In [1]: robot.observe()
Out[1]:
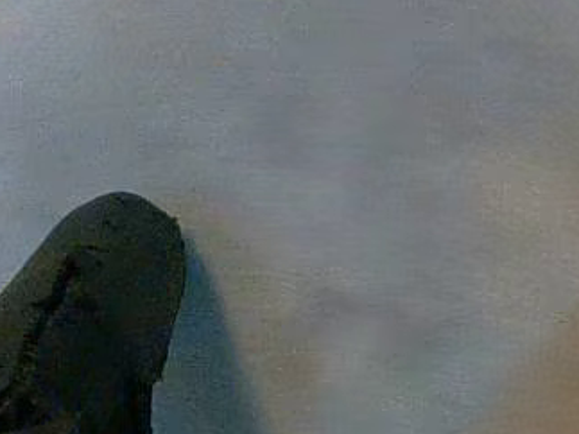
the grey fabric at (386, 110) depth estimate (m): 0.114
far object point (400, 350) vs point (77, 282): point (400, 350)
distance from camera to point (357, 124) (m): 0.114
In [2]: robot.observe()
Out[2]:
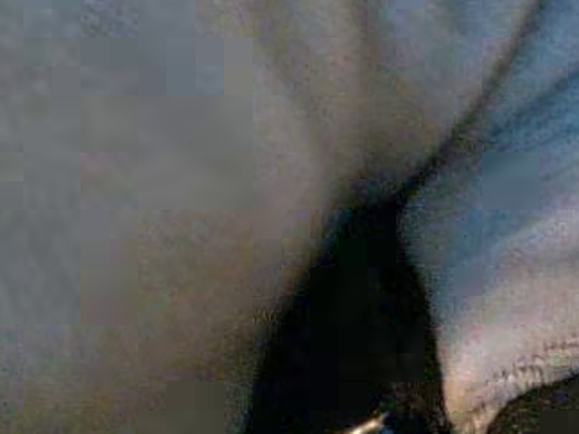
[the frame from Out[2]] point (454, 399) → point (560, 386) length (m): 0.009
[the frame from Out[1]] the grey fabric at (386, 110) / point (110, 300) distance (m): 0.055
